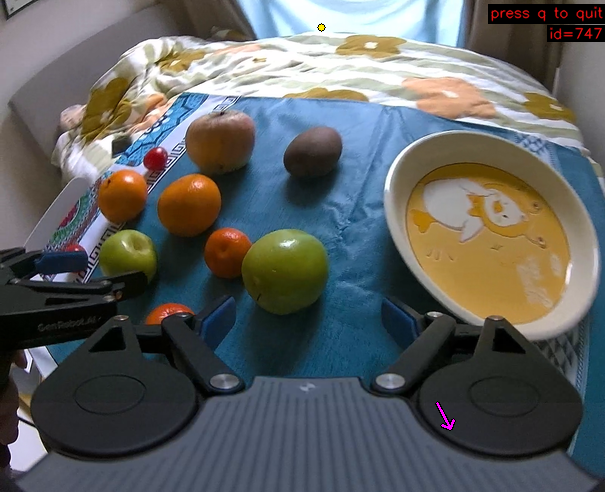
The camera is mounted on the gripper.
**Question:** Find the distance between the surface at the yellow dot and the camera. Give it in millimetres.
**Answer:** Roughly 1251 mm from the viewpoint.

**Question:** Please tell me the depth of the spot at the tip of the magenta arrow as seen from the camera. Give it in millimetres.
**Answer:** I'd estimate 38 mm.

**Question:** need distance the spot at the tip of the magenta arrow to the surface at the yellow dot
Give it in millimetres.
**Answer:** It comes to 1681 mm.

